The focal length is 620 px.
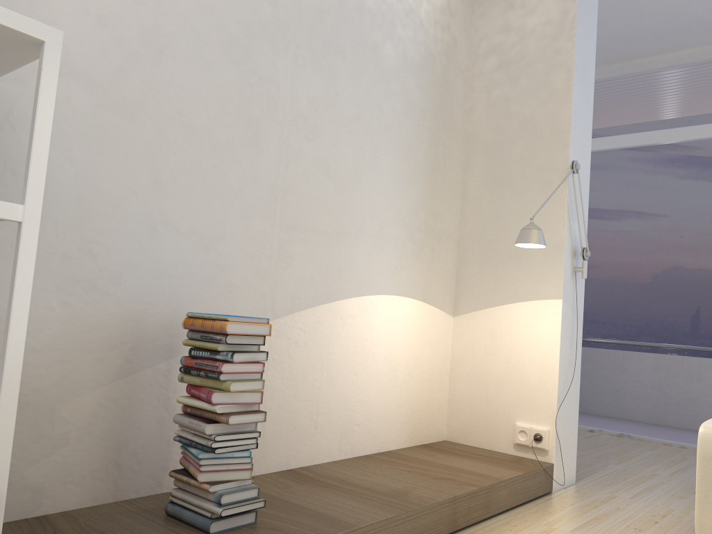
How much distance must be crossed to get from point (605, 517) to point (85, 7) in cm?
319

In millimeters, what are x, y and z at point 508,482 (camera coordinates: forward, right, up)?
(3027, 749, -1060)

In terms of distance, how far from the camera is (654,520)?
3.08 meters

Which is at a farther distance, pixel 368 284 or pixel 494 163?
pixel 494 163

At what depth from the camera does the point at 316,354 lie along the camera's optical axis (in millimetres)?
3001

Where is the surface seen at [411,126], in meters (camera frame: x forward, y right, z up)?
(3.61, 0.32, 0.82)

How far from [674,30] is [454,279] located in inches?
129

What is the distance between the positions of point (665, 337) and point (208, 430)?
9.58 metres

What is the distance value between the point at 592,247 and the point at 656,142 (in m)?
4.42

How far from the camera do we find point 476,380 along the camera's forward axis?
12.5 feet

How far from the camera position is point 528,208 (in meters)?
3.74

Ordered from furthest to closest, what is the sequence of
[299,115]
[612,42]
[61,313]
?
1. [612,42]
2. [299,115]
3. [61,313]

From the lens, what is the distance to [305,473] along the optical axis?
110 inches

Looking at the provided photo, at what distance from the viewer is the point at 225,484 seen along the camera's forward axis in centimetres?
205

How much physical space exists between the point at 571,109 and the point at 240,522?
2905 mm

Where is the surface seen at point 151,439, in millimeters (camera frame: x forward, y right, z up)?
(2311, -768, -648)

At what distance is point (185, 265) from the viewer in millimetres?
2423

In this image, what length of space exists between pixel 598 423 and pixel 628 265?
4509 millimetres

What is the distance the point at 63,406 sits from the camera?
2.06 metres

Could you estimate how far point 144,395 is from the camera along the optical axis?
2290mm

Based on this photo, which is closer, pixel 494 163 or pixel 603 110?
pixel 494 163

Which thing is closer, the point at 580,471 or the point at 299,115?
the point at 299,115

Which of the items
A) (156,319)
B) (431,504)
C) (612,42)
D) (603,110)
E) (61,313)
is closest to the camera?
(61,313)
